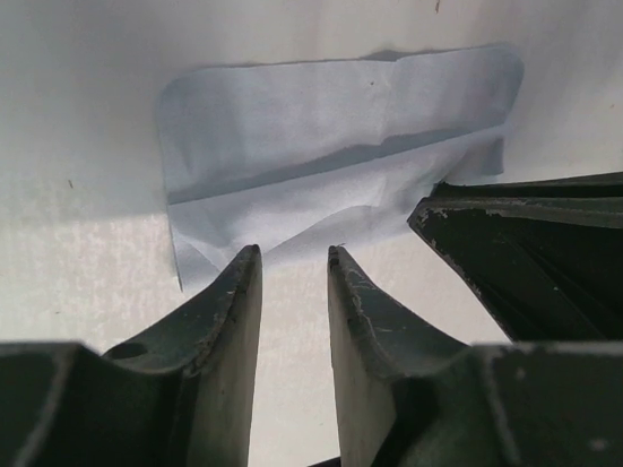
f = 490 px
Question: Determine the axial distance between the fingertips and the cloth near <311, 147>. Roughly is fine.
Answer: 4cm from the fingertips.

